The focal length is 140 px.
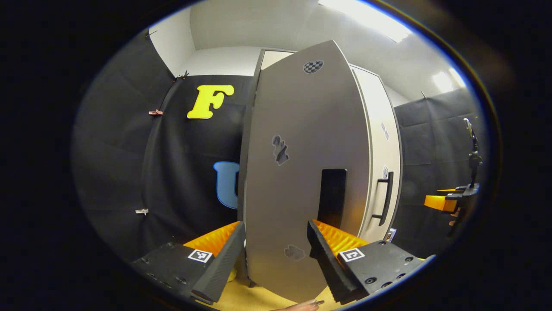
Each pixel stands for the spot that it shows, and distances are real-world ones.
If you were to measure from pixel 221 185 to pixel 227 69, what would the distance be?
1.19m

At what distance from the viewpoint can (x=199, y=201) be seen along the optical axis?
0.75m

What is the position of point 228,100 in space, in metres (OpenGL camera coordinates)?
(-0.339, 0.468, -0.877)

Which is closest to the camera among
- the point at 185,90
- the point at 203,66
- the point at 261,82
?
the point at 261,82

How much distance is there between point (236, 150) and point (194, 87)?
27.38 inches

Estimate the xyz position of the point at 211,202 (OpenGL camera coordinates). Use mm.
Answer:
(-414, -330, -780)

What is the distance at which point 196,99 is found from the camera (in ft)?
2.65

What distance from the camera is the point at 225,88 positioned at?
87.9 centimetres

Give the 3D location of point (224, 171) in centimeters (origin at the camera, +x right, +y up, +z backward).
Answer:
(-32.0, -9.7, -82.4)

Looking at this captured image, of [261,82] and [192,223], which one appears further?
[192,223]

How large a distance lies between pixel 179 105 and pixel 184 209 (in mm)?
825

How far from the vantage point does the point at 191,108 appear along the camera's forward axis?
0.79m

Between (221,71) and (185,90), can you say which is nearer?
(185,90)

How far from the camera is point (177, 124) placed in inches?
29.52

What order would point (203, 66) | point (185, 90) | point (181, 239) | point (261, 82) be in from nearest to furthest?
point (261, 82) < point (181, 239) < point (185, 90) < point (203, 66)

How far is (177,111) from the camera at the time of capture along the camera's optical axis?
2.472 feet

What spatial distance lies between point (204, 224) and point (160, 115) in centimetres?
92.1

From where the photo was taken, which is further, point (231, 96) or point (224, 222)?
point (231, 96)

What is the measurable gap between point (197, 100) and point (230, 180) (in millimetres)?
692

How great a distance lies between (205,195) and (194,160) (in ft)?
0.84

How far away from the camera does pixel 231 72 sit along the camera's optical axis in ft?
3.33

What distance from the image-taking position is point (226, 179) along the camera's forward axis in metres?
0.82

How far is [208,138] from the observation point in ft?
2.67
